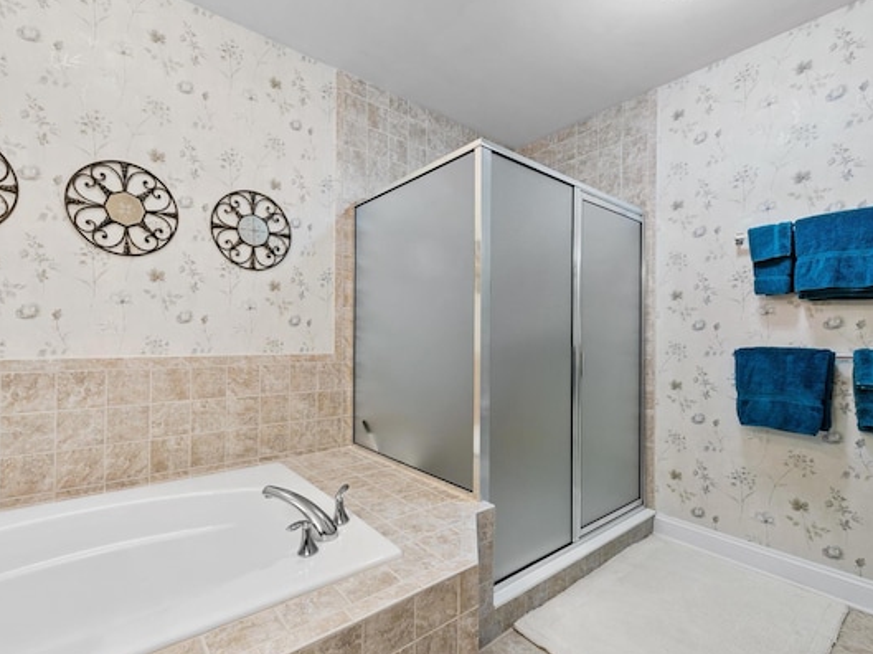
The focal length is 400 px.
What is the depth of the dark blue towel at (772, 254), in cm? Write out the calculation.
Endpoints: (768, 224), (777, 295)
Real span ≈ 30.7 cm
Span in pixels = √((777 − 768)² + (295 − 224)²) = 72 px
Depth = focal length × real span ÷ span in pixels = 400 × 30.7 ÷ 72 = 170.6 cm
